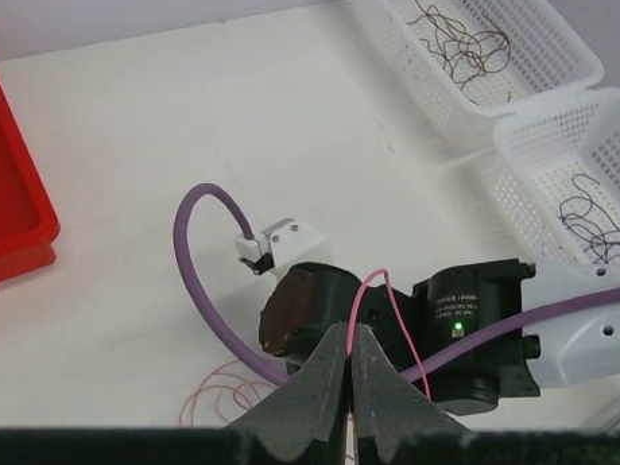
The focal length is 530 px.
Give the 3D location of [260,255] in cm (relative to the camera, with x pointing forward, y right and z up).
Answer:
(41.8, -3.8, -1.8)

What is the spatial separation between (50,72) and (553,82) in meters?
0.692

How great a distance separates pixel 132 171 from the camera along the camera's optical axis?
0.630 m

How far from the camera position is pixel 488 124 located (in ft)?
2.124

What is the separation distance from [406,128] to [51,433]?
739 millimetres

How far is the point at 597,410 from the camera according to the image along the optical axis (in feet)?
1.859

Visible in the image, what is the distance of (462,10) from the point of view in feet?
2.933

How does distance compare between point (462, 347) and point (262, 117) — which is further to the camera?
point (262, 117)

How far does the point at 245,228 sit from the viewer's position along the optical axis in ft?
1.453

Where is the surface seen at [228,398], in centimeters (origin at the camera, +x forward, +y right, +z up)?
(51.1, -7.9, -16.1)

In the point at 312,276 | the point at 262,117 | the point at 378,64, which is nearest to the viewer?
the point at 312,276

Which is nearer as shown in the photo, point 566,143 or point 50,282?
point 50,282

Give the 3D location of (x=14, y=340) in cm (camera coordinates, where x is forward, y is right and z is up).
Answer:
(51.1, -27.7, -10.2)

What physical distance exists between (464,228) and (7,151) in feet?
1.750

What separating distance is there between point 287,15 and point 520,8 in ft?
1.177

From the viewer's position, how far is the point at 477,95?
796mm

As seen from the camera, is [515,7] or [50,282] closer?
[50,282]

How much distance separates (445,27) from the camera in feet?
2.830

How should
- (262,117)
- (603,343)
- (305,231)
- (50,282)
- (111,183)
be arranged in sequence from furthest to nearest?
1. (262,117)
2. (111,183)
3. (50,282)
4. (305,231)
5. (603,343)

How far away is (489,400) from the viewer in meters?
0.285

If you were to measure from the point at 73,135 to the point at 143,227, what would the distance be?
0.148 meters

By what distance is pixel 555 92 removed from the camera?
686mm

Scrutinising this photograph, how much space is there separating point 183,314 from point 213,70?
35.1cm
